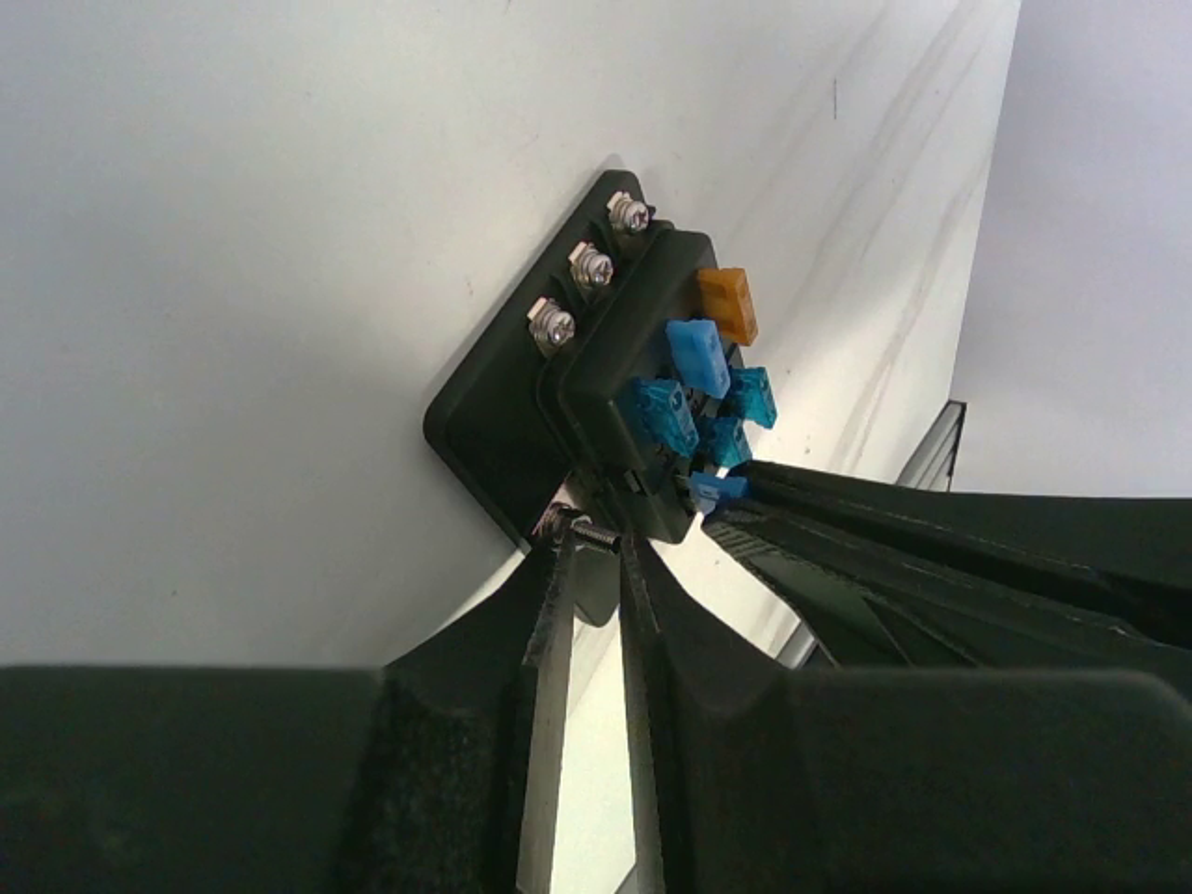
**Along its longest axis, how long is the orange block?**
I'd say 1.6 centimeters.

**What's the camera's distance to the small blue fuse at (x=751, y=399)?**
That's 16.0 centimeters.

